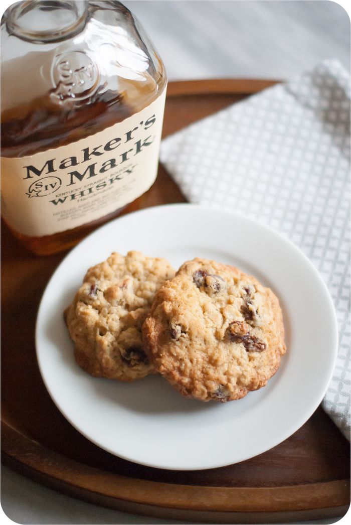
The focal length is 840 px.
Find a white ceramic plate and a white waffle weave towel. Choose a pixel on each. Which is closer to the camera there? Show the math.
White ceramic plate: pixel (151, 397), depth ~ 43.2 cm
White waffle weave towel: pixel (284, 183), depth ~ 51.6 cm
Depths: 43.2 < 51.6
Answer: white ceramic plate
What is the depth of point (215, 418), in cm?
42.7
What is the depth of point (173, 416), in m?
0.427
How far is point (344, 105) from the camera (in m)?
0.542
